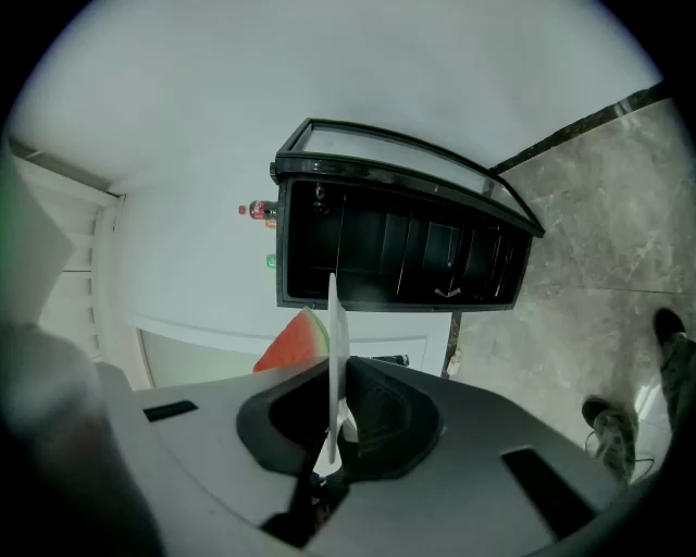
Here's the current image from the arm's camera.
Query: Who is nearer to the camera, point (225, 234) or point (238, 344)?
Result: point (225, 234)
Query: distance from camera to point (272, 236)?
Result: 75.2 cm
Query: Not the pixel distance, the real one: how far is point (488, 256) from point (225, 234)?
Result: 134.9 cm
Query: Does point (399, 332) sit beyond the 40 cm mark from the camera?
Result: yep
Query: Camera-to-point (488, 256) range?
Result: 68.1 cm
